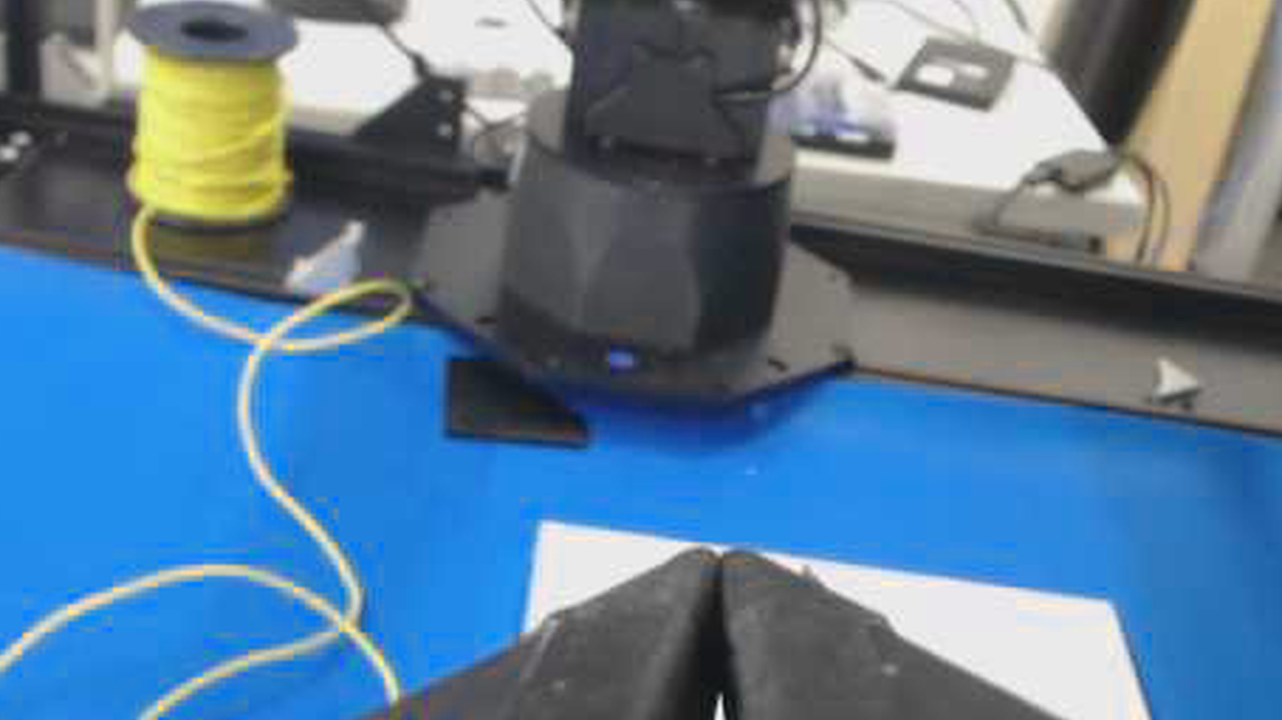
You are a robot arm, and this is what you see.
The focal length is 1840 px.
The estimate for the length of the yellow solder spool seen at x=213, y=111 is 10 cm.
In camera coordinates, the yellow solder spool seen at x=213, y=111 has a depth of 77 cm.
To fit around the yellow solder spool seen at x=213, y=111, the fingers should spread 6 cm.
